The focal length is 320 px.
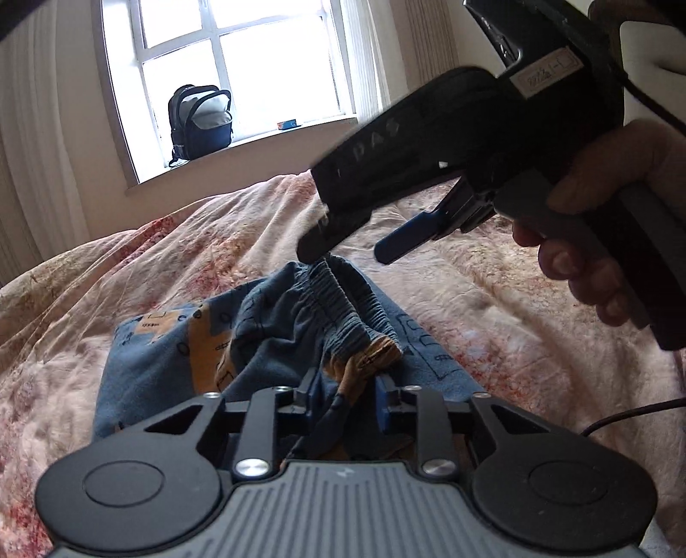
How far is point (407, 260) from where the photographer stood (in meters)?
0.290

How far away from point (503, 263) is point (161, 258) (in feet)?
1.240

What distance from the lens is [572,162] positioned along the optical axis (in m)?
0.091

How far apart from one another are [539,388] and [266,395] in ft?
0.490

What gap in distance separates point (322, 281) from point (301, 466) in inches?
4.87

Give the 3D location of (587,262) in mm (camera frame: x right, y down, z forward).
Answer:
(99, -15, 103)

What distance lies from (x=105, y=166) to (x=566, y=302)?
1.845 meters

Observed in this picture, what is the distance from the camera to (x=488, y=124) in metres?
0.093

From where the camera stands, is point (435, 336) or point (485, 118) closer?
point (485, 118)

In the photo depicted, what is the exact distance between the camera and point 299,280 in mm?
198

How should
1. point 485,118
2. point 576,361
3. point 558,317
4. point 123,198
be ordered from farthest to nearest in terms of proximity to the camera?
1. point 123,198
2. point 558,317
3. point 576,361
4. point 485,118

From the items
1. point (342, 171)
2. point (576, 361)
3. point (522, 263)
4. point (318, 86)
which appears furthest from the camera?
point (318, 86)

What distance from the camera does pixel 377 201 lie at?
0.122m

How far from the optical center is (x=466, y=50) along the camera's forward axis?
1219mm

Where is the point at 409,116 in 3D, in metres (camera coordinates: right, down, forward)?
(0.022, -0.062, 0.096)

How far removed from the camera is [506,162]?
104 millimetres

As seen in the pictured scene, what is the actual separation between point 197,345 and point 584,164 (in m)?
0.220

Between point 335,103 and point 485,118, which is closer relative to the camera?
point 485,118

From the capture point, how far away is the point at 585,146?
85mm

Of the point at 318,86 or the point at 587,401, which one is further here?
the point at 318,86

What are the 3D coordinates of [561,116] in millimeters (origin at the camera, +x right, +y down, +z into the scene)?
(79, -67, 84)

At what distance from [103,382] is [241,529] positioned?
7.26 inches

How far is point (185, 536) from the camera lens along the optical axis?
0.037 meters
